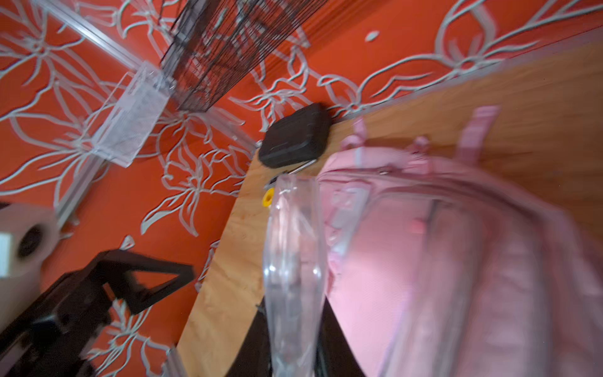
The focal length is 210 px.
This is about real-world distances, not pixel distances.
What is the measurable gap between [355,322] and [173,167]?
28.85 inches

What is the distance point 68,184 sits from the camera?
571mm

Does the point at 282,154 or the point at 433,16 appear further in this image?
the point at 282,154

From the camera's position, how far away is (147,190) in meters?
0.69

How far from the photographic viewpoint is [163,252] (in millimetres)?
709

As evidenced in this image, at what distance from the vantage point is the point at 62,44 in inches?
22.78

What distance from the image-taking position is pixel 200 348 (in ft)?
1.92

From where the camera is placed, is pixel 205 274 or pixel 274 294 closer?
pixel 274 294

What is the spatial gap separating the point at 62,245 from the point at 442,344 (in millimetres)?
838

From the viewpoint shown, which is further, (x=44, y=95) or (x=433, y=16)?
(x=44, y=95)

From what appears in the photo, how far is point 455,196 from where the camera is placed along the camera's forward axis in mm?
227

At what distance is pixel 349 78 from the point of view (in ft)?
1.59

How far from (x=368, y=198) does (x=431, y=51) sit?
0.939ft

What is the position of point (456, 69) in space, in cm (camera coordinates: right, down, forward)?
(29.8, -19.3, 38.8)

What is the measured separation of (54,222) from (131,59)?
719 mm

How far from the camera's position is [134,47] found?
633 millimetres

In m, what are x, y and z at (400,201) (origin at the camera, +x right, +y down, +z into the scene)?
(0.132, 0.023, 0.261)
